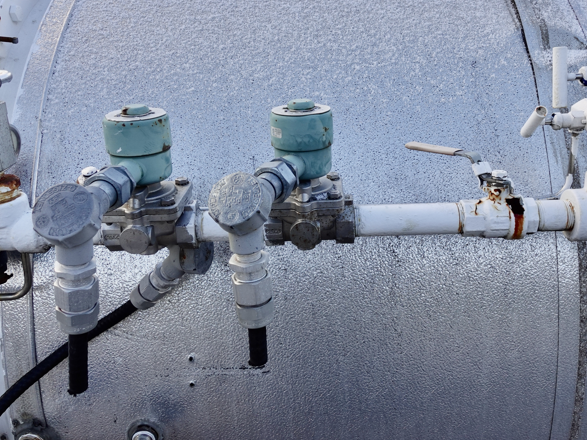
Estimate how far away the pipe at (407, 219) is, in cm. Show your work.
Endpoints: (356, 220), (459, 218)
True size ~ 11.1 cm
Size in the image = sqrt((459 - 356)**2 + (220 - 218)**2) = 103 px
Focal length ~ 530 px
Distance from the camera = focal length * true size / size in the image = 530 * 11.1 / 103 = 57.1 cm
